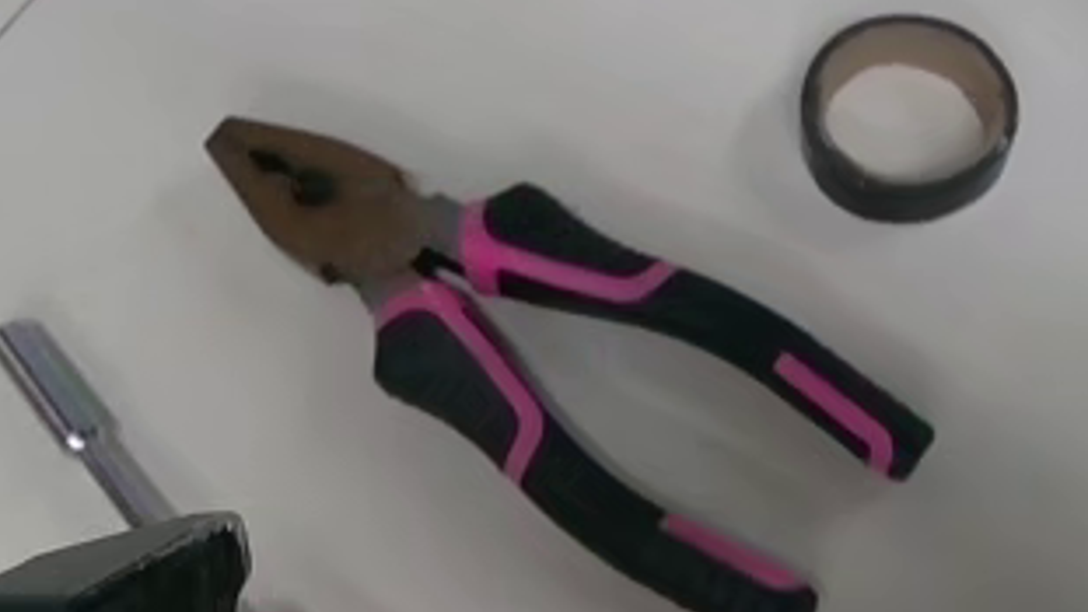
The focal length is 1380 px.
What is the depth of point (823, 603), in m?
0.244
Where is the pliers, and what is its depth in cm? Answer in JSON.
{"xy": [341, 211], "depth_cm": 27.0}
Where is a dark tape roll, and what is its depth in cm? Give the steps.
Location: (890, 40)
Endpoints: (802, 118), (1019, 118)
Apparent size = 1019 - 802 = 217 px
Real size ≈ 4.1 cm
Distance from the camera = focal length * real size / apparent size = 1380 * 4.1 / 217 = 26.1 cm
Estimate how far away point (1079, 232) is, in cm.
26.2
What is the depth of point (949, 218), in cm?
26.7
